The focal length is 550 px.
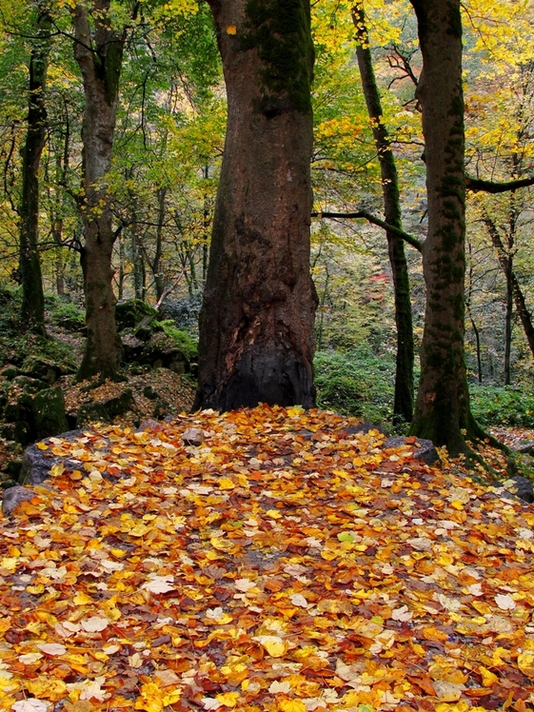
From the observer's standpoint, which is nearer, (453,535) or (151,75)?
(453,535)

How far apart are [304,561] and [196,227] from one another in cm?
986

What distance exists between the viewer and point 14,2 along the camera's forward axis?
10734mm

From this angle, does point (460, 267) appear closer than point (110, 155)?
Yes

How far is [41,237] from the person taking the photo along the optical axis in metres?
18.5

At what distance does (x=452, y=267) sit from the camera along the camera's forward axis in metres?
6.12

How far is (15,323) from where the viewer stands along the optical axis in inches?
522

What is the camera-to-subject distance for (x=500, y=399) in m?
15.5

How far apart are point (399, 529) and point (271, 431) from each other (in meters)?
1.80

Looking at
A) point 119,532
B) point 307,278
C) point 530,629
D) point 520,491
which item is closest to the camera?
point 530,629

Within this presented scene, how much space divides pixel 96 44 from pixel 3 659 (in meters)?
10.9

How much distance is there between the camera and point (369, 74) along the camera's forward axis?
11.2 metres

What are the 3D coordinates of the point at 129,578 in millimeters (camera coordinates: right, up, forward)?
(-671, -1087, 2680)

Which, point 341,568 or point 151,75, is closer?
point 341,568

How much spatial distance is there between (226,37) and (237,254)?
238cm

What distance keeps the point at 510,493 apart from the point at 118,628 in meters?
3.56

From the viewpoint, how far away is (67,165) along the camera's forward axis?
14.7 metres

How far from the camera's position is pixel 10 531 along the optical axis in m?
3.07

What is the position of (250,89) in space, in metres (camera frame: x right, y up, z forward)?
(-0.17, 2.75, 5.66)

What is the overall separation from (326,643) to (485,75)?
47.6 ft

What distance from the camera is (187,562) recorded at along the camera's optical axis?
2.92 metres

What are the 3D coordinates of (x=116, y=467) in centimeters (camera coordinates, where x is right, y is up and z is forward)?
(-110, -82, 402)

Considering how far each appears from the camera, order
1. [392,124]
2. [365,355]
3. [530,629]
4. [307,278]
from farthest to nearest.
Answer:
[365,355] > [392,124] > [307,278] > [530,629]
